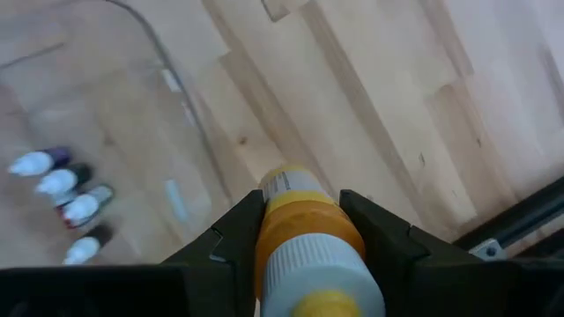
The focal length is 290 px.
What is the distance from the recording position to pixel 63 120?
249mm

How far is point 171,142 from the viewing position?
0.260m

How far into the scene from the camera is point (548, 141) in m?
0.291

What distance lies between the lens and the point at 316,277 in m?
0.063

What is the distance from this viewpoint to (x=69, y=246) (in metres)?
0.269

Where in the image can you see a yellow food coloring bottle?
[303,231]

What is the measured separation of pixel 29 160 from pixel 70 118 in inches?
2.17

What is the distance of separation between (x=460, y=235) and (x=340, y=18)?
0.828 ft

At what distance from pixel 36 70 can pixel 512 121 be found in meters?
0.443

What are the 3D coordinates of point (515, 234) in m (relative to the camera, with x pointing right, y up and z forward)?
(0.239, -0.080, 0.289)

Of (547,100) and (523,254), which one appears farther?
(523,254)

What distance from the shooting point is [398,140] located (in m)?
0.278

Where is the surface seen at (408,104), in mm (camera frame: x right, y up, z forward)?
(122, 50, 273)

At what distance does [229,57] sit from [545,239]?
0.377m

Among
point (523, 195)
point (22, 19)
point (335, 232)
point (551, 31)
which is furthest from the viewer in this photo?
point (523, 195)

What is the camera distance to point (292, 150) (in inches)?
10.67

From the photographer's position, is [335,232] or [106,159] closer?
[335,232]

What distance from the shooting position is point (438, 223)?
297mm
